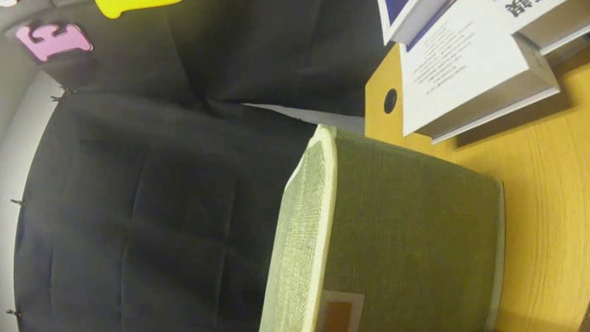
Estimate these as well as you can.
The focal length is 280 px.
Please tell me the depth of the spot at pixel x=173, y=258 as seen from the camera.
around 88.3 cm
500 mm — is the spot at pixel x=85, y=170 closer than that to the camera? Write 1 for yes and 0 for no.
0
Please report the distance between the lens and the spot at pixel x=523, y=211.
around 17.1 cm
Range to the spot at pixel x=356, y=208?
around 16.4 cm
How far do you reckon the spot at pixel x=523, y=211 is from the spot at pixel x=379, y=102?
around 48.9 cm
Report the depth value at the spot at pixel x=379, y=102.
around 61.5 cm
